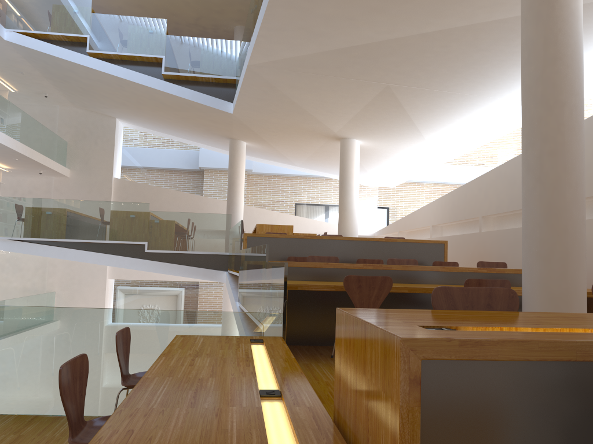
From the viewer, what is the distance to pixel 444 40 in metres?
5.89

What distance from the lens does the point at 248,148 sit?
45.7ft

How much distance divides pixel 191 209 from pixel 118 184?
2147 mm

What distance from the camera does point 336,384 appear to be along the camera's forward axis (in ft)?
6.08

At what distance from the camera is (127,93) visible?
11.3 m

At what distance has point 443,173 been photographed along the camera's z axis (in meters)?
10.5

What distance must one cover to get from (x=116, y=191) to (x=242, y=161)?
13.0ft

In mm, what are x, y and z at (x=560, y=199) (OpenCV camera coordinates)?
(1876, -162, 3644)

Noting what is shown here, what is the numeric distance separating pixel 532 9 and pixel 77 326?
4.12 m

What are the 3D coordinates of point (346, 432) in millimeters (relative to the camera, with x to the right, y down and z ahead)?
(162, 681, 1657)

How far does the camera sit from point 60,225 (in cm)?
985

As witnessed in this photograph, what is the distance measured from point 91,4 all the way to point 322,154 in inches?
238

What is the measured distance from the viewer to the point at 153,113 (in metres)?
12.5

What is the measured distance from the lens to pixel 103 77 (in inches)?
416

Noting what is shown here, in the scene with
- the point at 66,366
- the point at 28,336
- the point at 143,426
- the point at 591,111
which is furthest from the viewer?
the point at 591,111

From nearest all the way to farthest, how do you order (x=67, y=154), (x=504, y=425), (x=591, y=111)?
(x=504, y=425) < (x=591, y=111) < (x=67, y=154)

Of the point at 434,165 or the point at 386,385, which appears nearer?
the point at 386,385

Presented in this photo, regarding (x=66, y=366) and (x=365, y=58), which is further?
(x=365, y=58)

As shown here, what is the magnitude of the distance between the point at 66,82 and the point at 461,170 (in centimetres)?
901

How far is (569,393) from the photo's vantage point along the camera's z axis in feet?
3.96

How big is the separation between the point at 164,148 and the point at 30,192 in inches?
149

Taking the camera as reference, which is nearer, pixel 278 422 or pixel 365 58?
pixel 278 422

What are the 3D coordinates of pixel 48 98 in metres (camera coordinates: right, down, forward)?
(-6.60, -3.29, 13.67)
